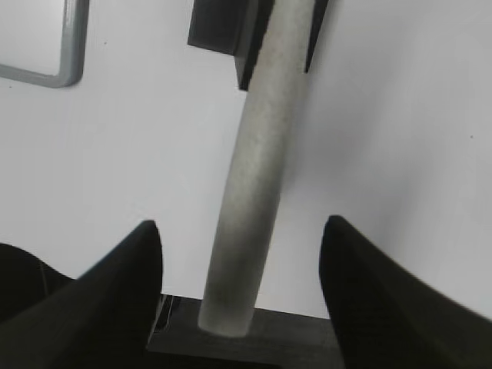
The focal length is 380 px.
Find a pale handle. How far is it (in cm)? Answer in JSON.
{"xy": [257, 170], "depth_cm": 11.1}
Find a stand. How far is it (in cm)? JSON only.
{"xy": [224, 23], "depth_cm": 22.6}
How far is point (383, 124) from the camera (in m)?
0.26
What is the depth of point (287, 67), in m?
0.11
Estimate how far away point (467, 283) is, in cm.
32.3
